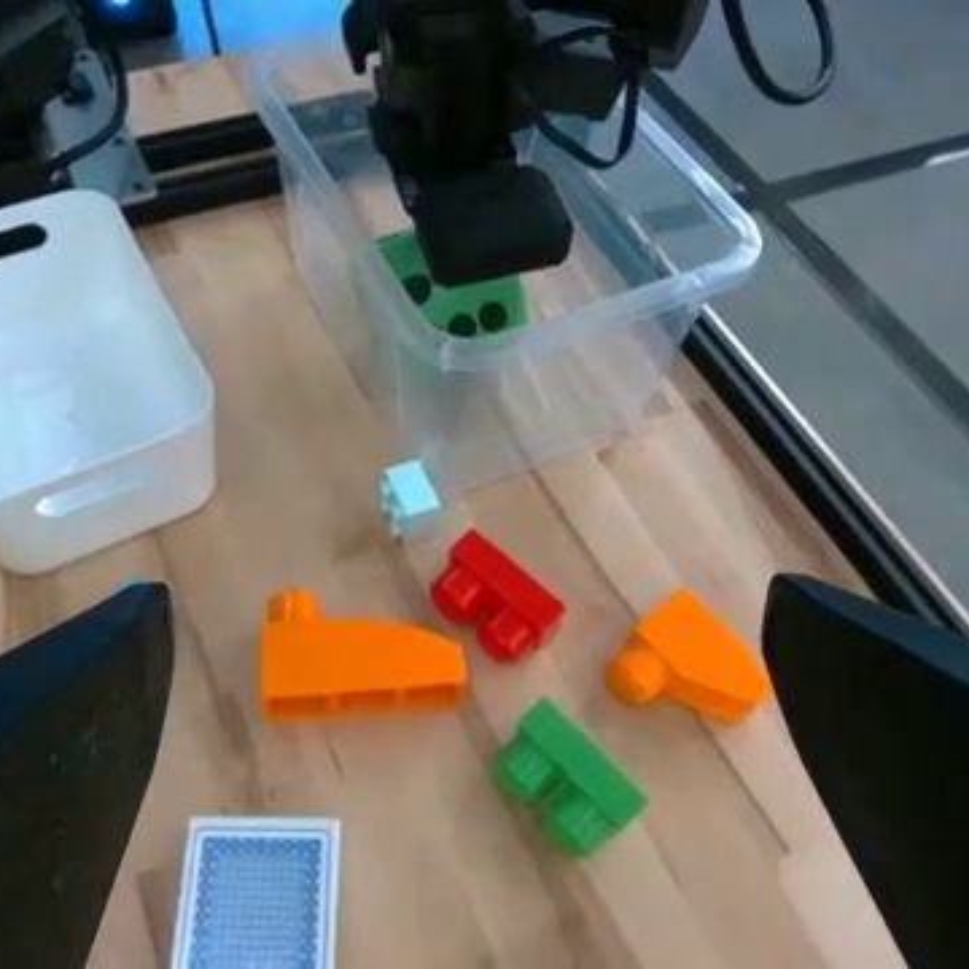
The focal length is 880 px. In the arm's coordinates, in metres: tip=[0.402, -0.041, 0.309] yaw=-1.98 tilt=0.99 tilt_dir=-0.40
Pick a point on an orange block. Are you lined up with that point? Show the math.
Orange block: at (685, 658)
Where the gripper would land if lowered straight down: (434, 968)
Error right in the picture: about 0.121 m
Error up in the picture: about 0.129 m
Picture right, in the arm's axes = (cos(yaw), sin(yaw)) = (cos(-1.98), sin(-1.98)) = (-0.398, -0.917)
Picture up, in the arm's axes = (-sin(yaw), cos(yaw)) = (0.917, -0.398)
Move = error right * picture right + error up * picture up = 0.121 * (-0.398, -0.917) + 0.129 * (0.917, -0.398) = (0.070, -0.162) m
Goal = tip + move = (0.402, -0.041) + (0.070, -0.162) = (0.472, -0.203) m
Distance to move = sqrt(0.070^2 + (-0.162)^2) = 0.176 m
Lined up (within 0.02 m)? 0.176 >= 0.02, so no
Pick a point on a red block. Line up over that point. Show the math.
Red block: at (485, 593)
Where the gripper would land if lowered straight down: (434, 968)
Error right in the picture: about 0.027 m
Error up in the picture: about 0.163 m
Picture right, in the arm's axes = (cos(yaw), sin(yaw)) = (cos(-1.98), sin(-1.98)) = (-0.398, -0.917)
Picture up, in the arm's axes = (-sin(yaw), cos(yaw)) = (0.917, -0.398)
Move = error right * picture right + error up * picture up = 0.027 * (-0.398, -0.917) + 0.163 * (0.917, -0.398) = (0.139, -0.090) m
Goal = tip + move = (0.402, -0.041) + (0.139, -0.090) = (0.541, -0.131) m
Distance to move = sqrt(0.139^2 + (-0.090)^2) = 0.166 m
Lined up before the move (within 0.02 m)? 0.166 >= 0.02, so no
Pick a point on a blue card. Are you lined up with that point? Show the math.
Blue card: at (259, 897)
Where the gripper would land if lowered straight down: (434, 968)
Error right in the picture: about -0.073 m
Error up in the picture: about 0.022 m
Picture right, in the arm's axes = (cos(yaw), sin(yaw)) = (cos(-1.98), sin(-1.98)) = (-0.398, -0.917)
Picture up, in the arm's axes = (-sin(yaw), cos(yaw)) = (0.917, -0.398)
Move = error right * picture right + error up * picture up = -0.073 * (-0.398, -0.917) + 0.022 * (0.917, -0.398) = (0.049, 0.058) m
Goal = tip + move = (0.402, -0.041) + (0.049, 0.058) = (0.451, 0.017) m
Distance to move = sqrt(0.049^2 + 0.058^2) = 0.076 m
Lined up (within 0.02 m)? 0.076 >= 0.02, so no
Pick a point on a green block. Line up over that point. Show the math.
Green block: at (558, 771)
Where the gripper would land if lowered straight down: (434, 968)
Error right in the picture: about 0.056 m
Error up in the picture: about 0.075 m
Picture right, in the arm's axes = (cos(yaw), sin(yaw)) = (cos(-1.98), sin(-1.98)) = (-0.398, -0.917)
Picture up, in the arm's axes = (-sin(yaw), cos(yaw)) = (0.917, -0.398)
Move = error right * picture right + error up * picture up = 0.056 * (-0.398, -0.917) + 0.075 * (0.917, -0.398) = (0.046, -0.081) m
Goal = tip + move = (0.402, -0.041) + (0.046, -0.081) = (0.448, -0.122) m
Distance to move = sqrt(0.046^2 + (-0.081)^2) = 0.093 m
Lined up before the move (within 0.02 m)? 0.093 >= 0.02, so no
